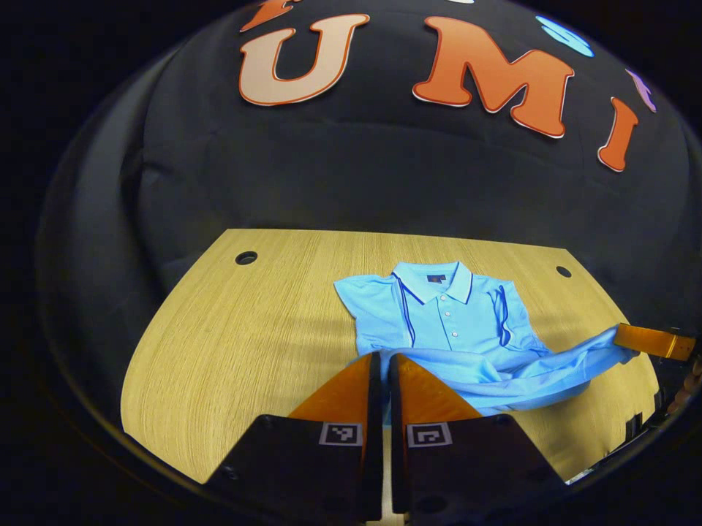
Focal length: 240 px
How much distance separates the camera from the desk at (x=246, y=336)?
13.8 in
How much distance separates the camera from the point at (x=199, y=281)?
18.4 in
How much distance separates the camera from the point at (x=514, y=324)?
13.0 in
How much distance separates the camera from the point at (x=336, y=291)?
17.5 in
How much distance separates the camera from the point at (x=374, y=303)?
15.9 in
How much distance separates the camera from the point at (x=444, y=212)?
21.8 in
